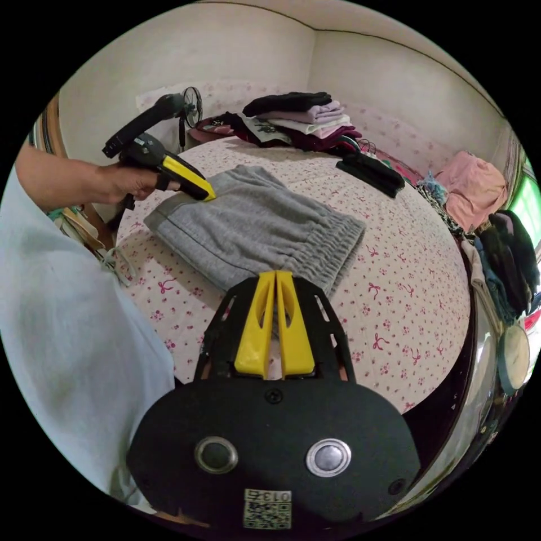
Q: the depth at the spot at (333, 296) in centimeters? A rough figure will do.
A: 27 cm
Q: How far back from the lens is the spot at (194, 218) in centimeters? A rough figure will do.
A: 26 cm
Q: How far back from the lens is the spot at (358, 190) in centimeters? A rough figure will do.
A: 50 cm
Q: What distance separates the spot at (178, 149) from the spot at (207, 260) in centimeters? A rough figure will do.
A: 214 cm
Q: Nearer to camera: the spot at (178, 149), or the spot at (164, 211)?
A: the spot at (164, 211)
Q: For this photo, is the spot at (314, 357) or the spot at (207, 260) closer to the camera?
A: the spot at (314, 357)
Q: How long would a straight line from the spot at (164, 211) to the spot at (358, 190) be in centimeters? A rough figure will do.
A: 63 cm
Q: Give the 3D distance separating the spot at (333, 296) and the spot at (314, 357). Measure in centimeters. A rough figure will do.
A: 22 cm
